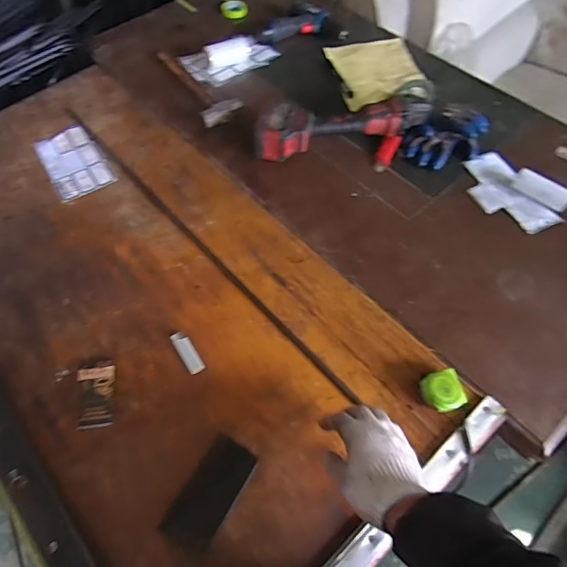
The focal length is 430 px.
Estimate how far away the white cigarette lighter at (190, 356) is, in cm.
72.4
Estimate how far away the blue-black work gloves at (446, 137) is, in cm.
92.2
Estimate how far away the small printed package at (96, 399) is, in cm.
68.0
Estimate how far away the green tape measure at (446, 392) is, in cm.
65.8
